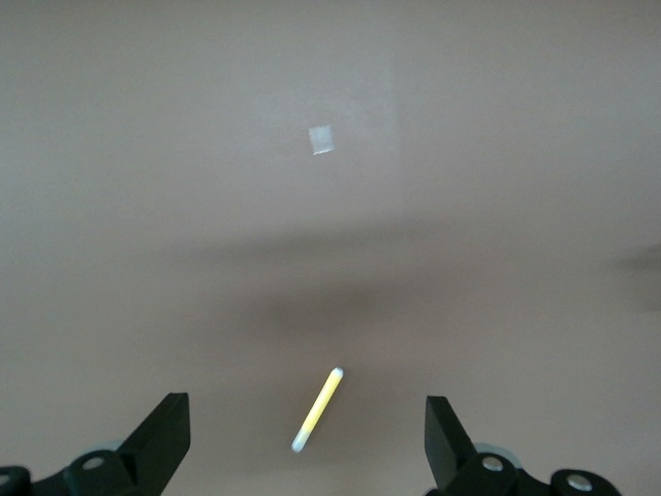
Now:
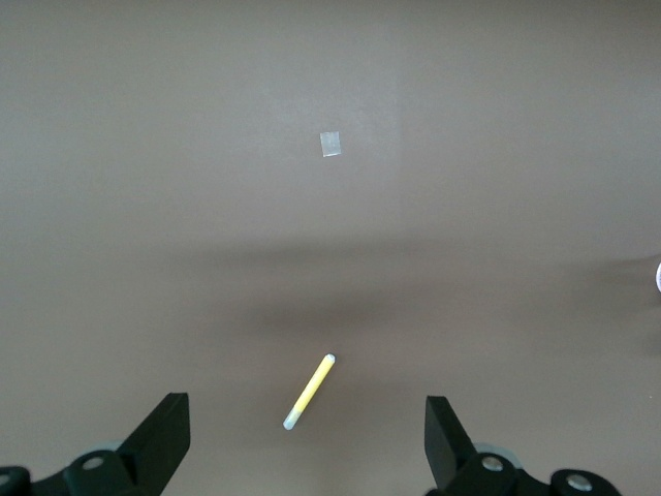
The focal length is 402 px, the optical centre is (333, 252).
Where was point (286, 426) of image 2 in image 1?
[295, 448]
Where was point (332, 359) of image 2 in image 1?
[340, 372]
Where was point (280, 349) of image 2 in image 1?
[283, 366]
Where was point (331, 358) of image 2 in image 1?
[339, 371]
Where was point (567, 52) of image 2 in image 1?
[579, 16]
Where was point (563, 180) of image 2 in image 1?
[581, 161]
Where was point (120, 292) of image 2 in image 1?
[106, 317]
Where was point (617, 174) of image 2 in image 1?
[641, 149]
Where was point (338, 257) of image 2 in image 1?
[338, 263]
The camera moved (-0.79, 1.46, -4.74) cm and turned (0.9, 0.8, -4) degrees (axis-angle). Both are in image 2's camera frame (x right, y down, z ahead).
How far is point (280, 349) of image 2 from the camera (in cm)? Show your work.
Match in image 1: (283, 366)
Lens distortion: small
Without the rotation = (283, 366) rotated by (-0.9, -0.8, 4) degrees = (269, 369)
Parallax in y = 369 - 349 = 20 px
Pixels from centre = 369 - 252 = 117 px
Depth = (focal length × move down - pixels from centre × move ahead) / parallax = (402 × 1.46 - 117 × (-4.74)) / 20 = (586.92 - (-554.58)) / 20 = 1141.5 / 20 = 57.1 cm
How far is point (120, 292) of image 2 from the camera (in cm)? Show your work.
Match in image 1: (106, 317)
Lens distortion: small
Without the rotation = (106, 317) rotated by (-0.9, -0.8, 4) degrees = (94, 308)
Parallax in x = 94 - 120 = -26 px
Pixels from centre = 94 - 333 = -239 px
Depth = (focal length × move right - pixels from centre × move ahead) / parallax = (402 × (-0.79) - (-239) × (-4.74)) / (-26) = (-317.58 - 1132.86) / (-26) = -1450.44 / (-26) = 55.8 cm
